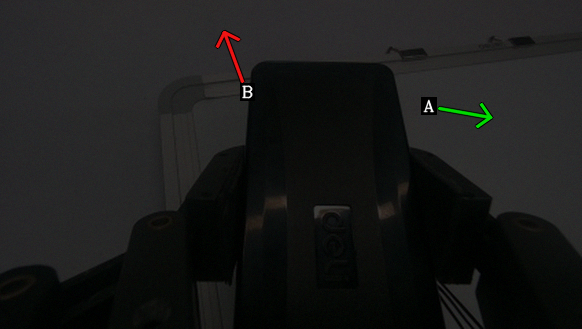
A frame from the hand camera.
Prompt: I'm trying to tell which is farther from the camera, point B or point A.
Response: Point B.

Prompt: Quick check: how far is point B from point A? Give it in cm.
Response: 18.6 centimeters.

